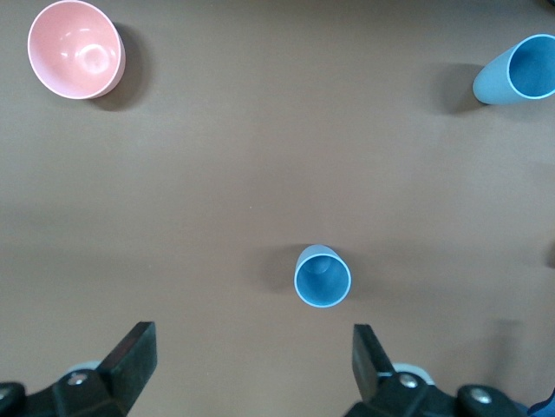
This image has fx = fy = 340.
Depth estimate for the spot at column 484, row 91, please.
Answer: ~49.7 centimeters
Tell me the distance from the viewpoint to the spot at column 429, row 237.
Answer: ~55.7 centimeters
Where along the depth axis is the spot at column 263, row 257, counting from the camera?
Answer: ~56.9 centimeters
